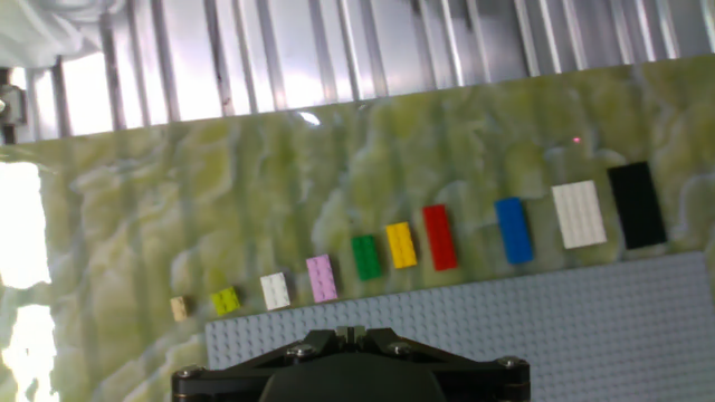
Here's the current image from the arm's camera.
Input: Check: the spot at pixel x=569, y=126 nearer than 65 centimetres to camera?
Output: Yes
Input: Check: the spot at pixel x=70, y=222 nearer than 20 centimetres to camera?
Output: No
Input: Check: the spot at pixel x=583, y=298 nearer than 87 centimetres to camera?
Output: Yes
